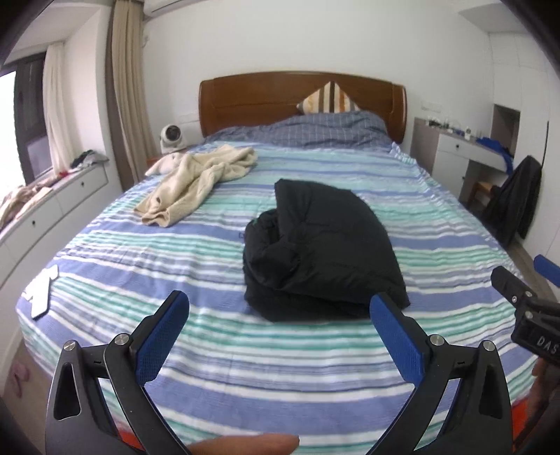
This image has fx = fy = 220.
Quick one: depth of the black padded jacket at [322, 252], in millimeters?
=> 289 millimeters
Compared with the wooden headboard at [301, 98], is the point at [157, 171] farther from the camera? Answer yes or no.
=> No
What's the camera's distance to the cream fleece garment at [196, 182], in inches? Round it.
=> 30 inches
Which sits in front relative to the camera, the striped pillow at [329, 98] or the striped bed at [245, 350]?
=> The striped bed
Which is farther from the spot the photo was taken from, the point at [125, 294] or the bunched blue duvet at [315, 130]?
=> The bunched blue duvet at [315, 130]
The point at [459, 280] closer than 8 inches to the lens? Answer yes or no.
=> No
